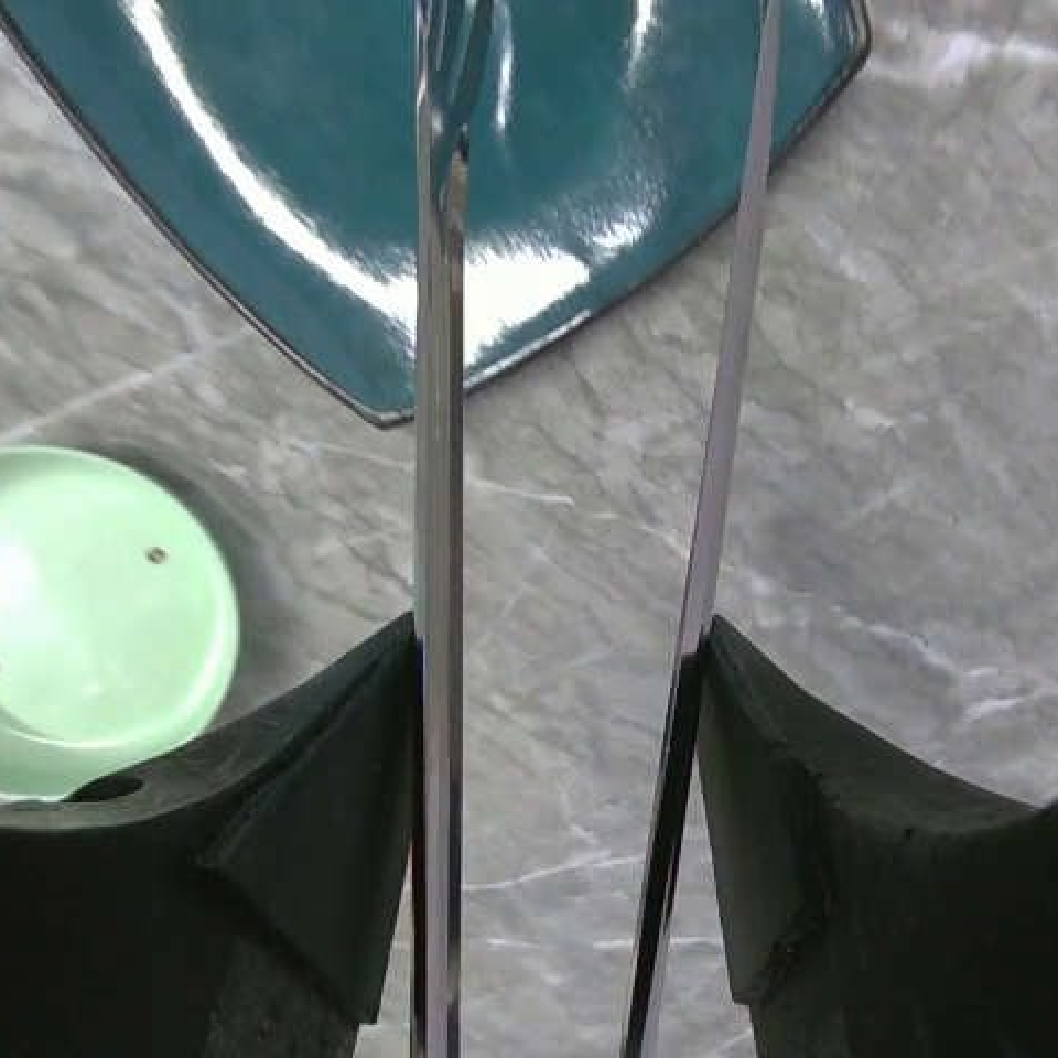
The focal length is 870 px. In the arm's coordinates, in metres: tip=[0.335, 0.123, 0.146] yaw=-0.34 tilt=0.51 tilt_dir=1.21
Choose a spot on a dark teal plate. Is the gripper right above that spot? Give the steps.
Dark teal plate: at (254, 120)
Where the gripper would land: (575, 431)
Gap right in the image ≈ -0.085 m
Gap up in the image ≈ 0.090 m
Image right, in the arm's axes = (cos(yaw), sin(yaw)) = (cos(-0.34), sin(-0.34)) = (0.943, -0.333)
Image up, in the arm's axes = (-sin(yaw), cos(yaw)) = (0.333, 0.943)
Move = gap right · image right + gap up · image up = -0.085 · (0.943, -0.333) + 0.090 · (0.333, 0.943) = (-0.050, 0.113) m
Goal = tip + move = (0.335, 0.123) + (-0.050, 0.113) = (0.285, 0.236) m
Length of the move = √((-0.050)² + 0.113²) = 0.124 m
Lined up (within 0.02 m)? 0.124 ≥ 0.02, so no
